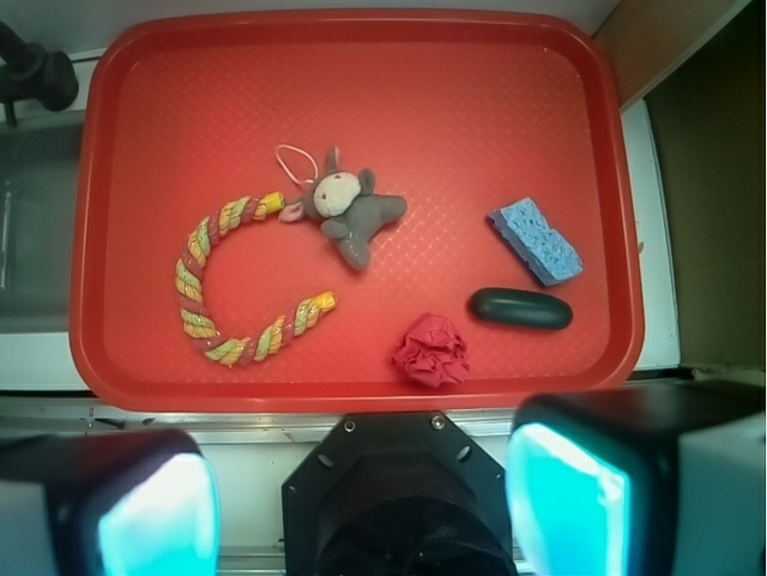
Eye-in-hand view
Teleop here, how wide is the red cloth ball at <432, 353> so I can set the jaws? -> 1.8 in
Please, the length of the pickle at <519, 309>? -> 3.0 in
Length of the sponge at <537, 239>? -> 2.8 in
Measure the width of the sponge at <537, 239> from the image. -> 1.3 in
